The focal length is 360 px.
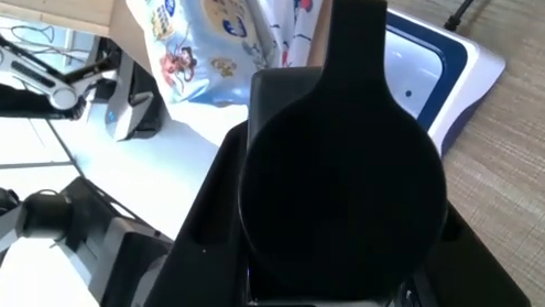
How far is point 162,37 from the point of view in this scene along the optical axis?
366 mm

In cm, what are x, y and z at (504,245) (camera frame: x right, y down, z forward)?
(16.7, 6.6, 25.6)

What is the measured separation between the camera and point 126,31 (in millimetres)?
660

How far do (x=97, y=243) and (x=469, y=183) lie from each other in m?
0.582

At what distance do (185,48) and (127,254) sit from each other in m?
0.378

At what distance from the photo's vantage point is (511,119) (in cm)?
25.3

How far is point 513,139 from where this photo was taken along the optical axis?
0.826ft

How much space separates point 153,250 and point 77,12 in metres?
0.448

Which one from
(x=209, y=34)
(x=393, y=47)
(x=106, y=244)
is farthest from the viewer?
(x=106, y=244)

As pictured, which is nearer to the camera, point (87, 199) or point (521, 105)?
point (521, 105)

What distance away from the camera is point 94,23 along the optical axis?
67.8 cm

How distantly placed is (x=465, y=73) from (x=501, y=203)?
10.5cm

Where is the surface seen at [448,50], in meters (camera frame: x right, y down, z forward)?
(0.109, -0.065, 0.221)

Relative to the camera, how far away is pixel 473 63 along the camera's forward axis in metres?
0.215

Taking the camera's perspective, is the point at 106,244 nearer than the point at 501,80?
No

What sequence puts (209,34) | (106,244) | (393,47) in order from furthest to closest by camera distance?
(106,244)
(209,34)
(393,47)

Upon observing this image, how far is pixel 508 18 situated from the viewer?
253 mm

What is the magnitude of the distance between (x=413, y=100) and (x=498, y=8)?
97mm

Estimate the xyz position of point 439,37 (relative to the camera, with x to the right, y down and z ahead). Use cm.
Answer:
(10.5, -7.3, 22.3)

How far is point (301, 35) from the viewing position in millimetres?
343

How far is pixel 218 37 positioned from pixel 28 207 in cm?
50.3

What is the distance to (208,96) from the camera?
32.1cm

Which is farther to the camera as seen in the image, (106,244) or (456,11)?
(106,244)
